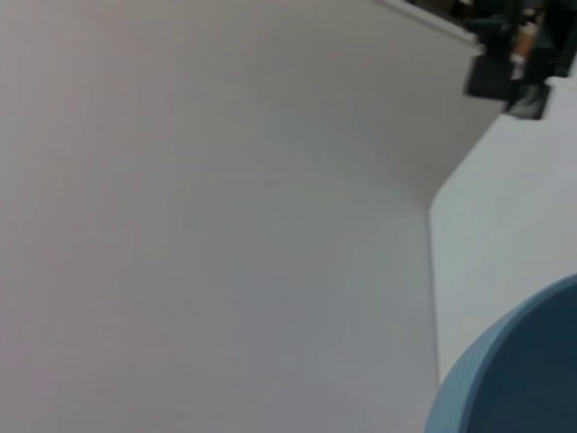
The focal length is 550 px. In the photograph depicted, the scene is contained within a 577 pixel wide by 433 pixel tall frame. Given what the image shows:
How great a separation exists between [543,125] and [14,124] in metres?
0.524

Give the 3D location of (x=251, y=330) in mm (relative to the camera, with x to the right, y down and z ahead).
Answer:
(-29, 102, 503)

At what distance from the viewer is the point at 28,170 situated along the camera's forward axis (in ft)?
1.695

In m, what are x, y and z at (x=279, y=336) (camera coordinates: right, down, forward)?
(-0.003, 0.110, 0.511)

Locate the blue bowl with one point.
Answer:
(514,370)

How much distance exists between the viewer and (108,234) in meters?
0.507

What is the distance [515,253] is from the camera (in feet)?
1.663

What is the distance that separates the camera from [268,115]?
73.8 centimetres

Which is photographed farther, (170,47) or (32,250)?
(170,47)

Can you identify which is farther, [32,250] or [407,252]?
[407,252]

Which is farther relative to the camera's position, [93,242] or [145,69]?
[145,69]

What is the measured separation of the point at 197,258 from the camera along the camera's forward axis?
531mm

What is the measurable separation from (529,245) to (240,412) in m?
0.289

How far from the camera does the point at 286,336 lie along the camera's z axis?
515mm

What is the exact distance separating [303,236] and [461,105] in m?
0.530

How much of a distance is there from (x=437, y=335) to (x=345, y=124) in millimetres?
346

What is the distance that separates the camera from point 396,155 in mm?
806

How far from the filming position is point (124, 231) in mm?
516
